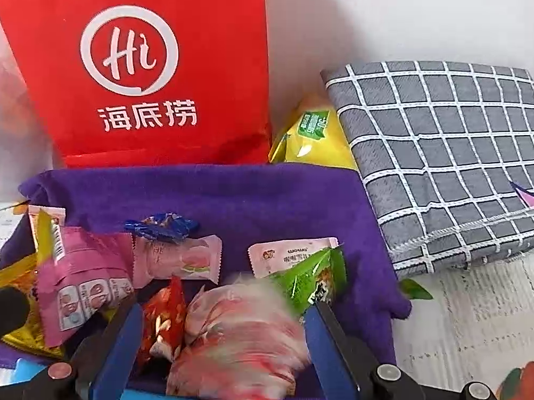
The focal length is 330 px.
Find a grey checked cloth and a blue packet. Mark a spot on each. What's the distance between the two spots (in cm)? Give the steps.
Grey checked cloth: at (456, 148), depth ~ 27.9 cm
Blue packet: at (169, 227), depth ~ 27.7 cm
Difference across the image ~ 30.5 cm
Depth difference = 27.9 - 27.7 = 0.2 cm
Straight-line distance = sqrt(difference across the image**2 + depth difference**2) = sqrt(30.5**2 + 0.2**2) = 30.5 cm
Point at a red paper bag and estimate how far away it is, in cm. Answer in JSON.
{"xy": [133, 21], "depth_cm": 20.8}
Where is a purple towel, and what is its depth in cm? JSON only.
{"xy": [254, 203], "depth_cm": 31.0}
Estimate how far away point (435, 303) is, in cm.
23.2
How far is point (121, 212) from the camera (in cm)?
32.3
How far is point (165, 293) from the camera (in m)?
0.20
